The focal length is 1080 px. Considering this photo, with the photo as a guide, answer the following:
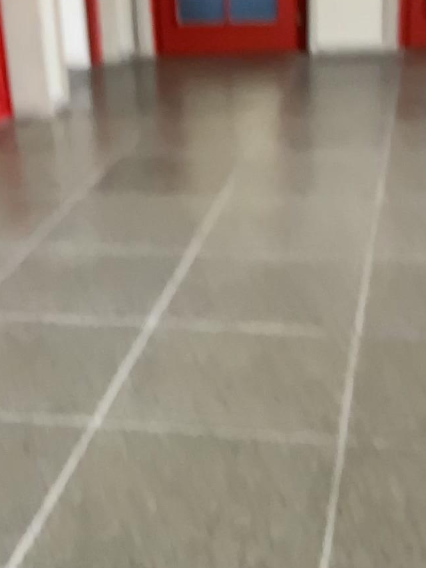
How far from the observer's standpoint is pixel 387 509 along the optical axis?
2.62 metres

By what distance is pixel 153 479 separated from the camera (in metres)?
2.76

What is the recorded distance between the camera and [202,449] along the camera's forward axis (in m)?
2.90

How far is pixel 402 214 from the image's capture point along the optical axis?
456 centimetres

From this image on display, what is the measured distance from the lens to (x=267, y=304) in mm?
3775

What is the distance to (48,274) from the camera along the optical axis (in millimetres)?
4130

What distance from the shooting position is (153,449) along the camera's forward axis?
290 centimetres

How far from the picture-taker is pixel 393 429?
2964mm

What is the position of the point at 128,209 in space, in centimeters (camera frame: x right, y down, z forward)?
(-38, -33, 477)

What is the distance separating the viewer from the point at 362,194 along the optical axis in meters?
4.82
